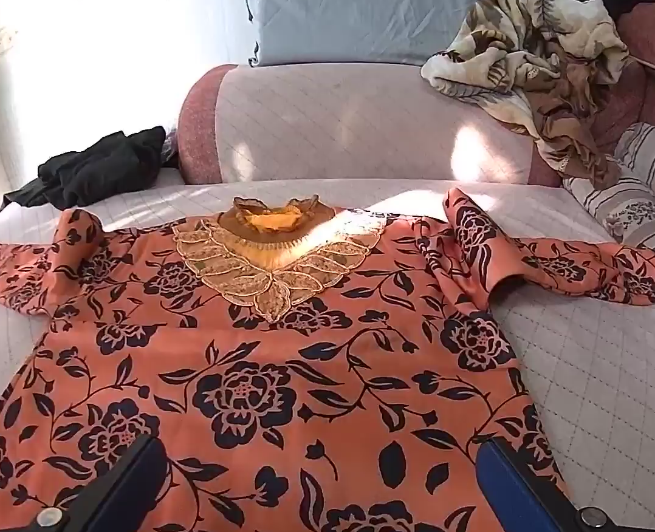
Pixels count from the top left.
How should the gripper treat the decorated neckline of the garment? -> Gently, without snagging the trim
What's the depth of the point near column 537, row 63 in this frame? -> ~61.4 centimetres.
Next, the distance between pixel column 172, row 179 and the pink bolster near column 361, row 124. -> ~36.8 centimetres.
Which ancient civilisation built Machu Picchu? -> Machu Picchu was built by the Inca.
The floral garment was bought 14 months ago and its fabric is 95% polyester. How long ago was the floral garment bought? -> 14 months ago
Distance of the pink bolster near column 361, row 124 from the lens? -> ~66.8 centimetres.
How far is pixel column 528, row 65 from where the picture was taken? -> ~60.4 centimetres.
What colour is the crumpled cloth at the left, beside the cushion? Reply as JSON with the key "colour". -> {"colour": "black"}
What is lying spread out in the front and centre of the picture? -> A floral dress or tunic
